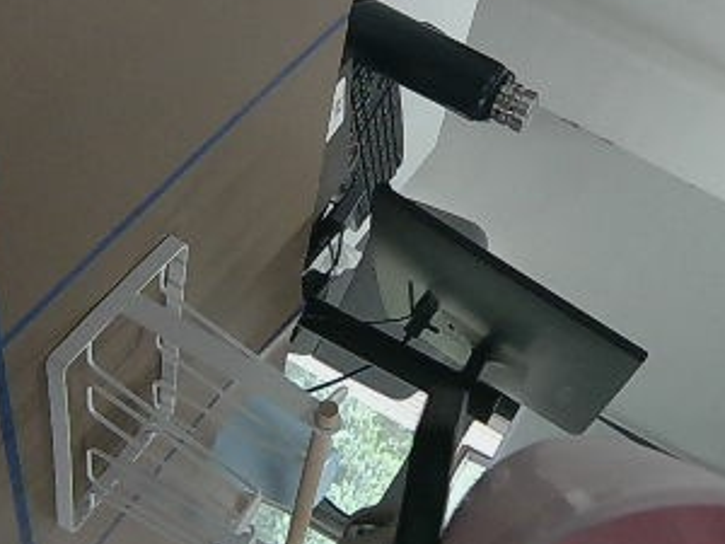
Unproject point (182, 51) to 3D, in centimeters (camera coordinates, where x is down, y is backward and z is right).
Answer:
(-13.1, -66.9, -10.7)

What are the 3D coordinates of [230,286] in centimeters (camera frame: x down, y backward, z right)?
(1.2, -97.7, -11.3)

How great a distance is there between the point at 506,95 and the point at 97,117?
632 mm

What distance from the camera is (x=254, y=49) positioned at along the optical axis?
2.497 feet

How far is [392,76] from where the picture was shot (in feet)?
3.959

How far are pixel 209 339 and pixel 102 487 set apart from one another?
229 mm

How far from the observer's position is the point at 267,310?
1.116m

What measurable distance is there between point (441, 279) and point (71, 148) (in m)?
0.655

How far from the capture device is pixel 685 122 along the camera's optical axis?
2.546 metres

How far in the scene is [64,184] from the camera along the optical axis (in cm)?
62.6

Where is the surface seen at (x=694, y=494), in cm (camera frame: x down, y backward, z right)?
(3.4, -17.0, 5.0)

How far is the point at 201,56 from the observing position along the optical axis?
694mm

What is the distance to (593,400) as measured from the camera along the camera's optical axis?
127.2 cm

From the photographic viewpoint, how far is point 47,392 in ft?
2.461

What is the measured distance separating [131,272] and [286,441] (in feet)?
0.565

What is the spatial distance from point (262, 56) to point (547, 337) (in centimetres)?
51.8

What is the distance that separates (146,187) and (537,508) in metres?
0.575

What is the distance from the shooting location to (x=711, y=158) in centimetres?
249.0
